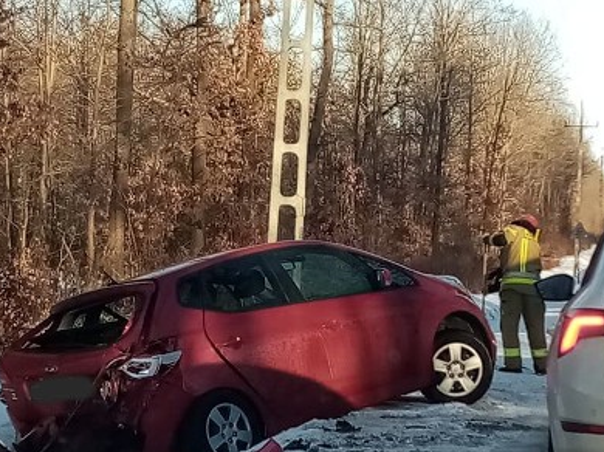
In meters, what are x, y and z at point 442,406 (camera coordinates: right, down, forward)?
(1.24, 1.60, 10.95)

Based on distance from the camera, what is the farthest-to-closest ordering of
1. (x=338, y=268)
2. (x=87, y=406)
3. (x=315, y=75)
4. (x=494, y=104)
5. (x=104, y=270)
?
(x=494, y=104), (x=315, y=75), (x=104, y=270), (x=338, y=268), (x=87, y=406)

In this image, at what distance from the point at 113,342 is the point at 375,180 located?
26549 mm

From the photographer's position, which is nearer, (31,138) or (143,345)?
(143,345)

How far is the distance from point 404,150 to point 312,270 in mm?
28929

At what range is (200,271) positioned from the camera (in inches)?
369

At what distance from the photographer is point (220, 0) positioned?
27907 millimetres

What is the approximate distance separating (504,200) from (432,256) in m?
11.1

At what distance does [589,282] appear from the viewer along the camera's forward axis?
621 centimetres

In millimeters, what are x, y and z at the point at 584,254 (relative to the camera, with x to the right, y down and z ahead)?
(16829, 1702, 73132)

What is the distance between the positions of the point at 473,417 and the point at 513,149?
49.8 meters

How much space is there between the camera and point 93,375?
28.9ft

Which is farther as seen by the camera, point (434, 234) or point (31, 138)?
point (434, 234)

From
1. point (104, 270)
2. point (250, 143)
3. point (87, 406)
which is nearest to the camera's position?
point (87, 406)

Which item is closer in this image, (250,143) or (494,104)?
(250,143)

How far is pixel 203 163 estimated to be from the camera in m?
23.5

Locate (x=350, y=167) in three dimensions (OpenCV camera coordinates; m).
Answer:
(1.16, -1.37, 29.44)

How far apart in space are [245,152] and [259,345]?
1487 cm

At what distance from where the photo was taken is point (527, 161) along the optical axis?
68449mm

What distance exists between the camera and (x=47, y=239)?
89.8ft

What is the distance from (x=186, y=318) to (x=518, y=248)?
635cm

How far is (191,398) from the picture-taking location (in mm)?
8759

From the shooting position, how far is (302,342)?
9568mm
